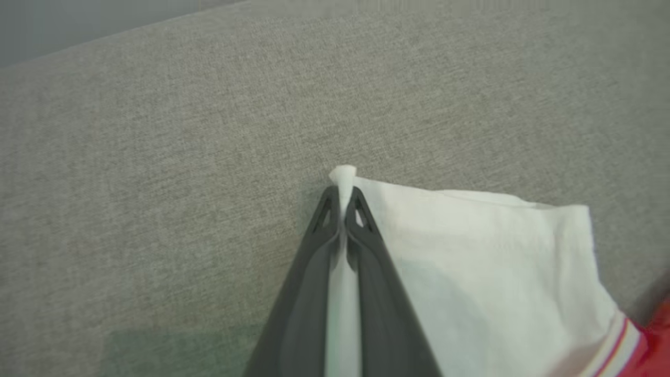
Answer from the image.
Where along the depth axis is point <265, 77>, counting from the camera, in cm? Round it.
12 centimeters
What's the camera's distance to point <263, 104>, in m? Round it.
0.12 meters
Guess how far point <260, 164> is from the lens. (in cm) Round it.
11 centimeters
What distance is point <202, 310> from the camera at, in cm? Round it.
9 centimeters
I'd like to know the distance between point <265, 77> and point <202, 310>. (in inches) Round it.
4 inches
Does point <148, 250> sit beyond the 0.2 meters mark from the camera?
no
